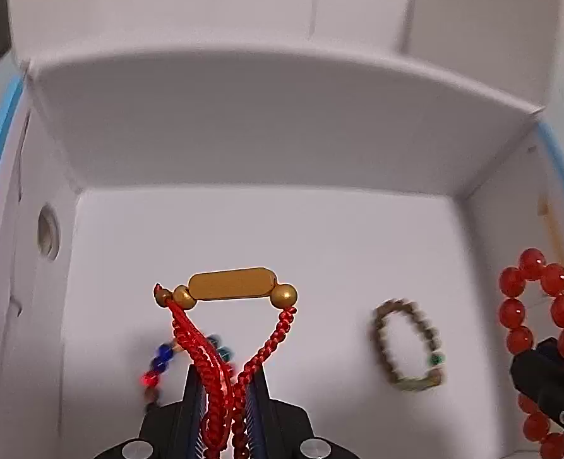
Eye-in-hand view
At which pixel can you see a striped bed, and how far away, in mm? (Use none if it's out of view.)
none
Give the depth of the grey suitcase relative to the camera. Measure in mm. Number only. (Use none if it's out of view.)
none
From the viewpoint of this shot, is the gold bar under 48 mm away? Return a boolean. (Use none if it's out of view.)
false
